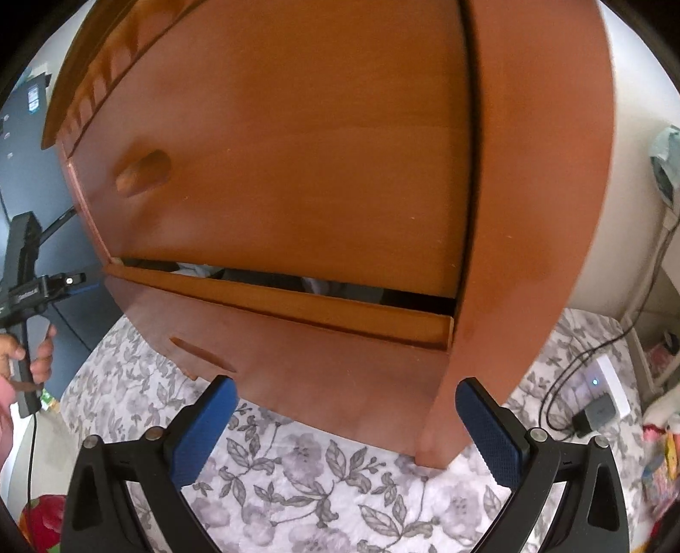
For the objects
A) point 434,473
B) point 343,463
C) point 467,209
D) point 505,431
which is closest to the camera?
point 505,431

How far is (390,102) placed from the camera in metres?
0.076

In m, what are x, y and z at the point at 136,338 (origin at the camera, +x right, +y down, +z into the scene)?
(-0.515, 0.142, 0.508)

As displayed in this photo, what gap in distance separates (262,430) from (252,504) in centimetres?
11.2

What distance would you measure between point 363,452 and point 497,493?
7.19 inches

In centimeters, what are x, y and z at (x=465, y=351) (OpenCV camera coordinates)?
(6.4, 3.7, 12.0)

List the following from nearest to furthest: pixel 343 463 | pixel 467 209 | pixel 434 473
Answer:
pixel 467 209 < pixel 434 473 < pixel 343 463

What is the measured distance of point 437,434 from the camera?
0.179 meters

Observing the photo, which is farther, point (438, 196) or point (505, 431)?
point (438, 196)

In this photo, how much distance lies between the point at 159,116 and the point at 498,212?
181 millimetres

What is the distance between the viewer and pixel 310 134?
0.093 m

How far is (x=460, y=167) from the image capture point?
8.0cm

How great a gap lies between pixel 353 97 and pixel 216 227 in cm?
10.3

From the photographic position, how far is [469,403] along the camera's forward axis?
0.092 m

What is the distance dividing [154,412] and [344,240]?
472mm

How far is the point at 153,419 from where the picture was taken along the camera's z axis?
324 mm

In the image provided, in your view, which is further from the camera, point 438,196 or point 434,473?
point 434,473

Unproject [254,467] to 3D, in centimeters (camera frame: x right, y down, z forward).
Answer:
(-11.4, 24.6, 26.5)

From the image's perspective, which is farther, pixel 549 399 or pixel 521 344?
pixel 549 399

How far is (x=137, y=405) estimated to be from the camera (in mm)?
346

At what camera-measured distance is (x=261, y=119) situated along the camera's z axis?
95 mm

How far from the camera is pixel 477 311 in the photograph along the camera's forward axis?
0.344 feet

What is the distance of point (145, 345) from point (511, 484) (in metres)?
0.677
